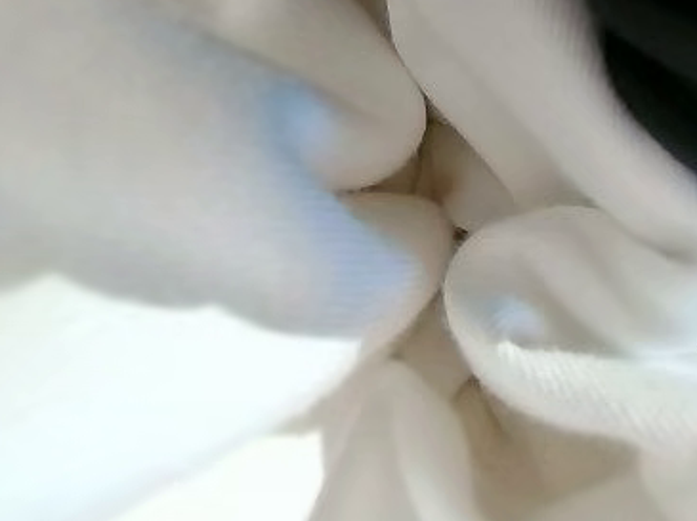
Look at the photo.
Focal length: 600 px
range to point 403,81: 7.5 centimeters
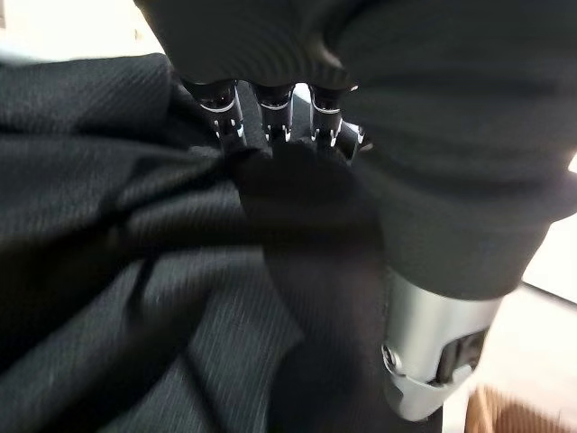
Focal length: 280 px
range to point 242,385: 8.8 centimeters
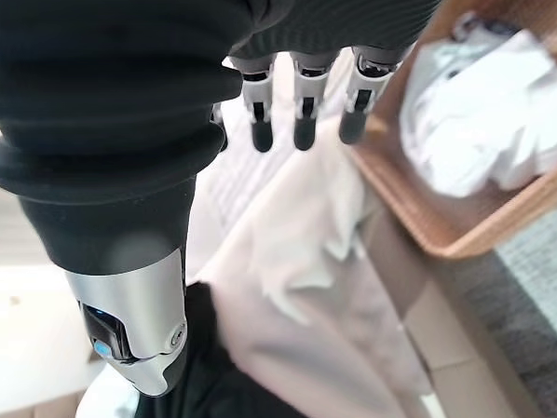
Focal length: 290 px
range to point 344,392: 35.8 centimeters
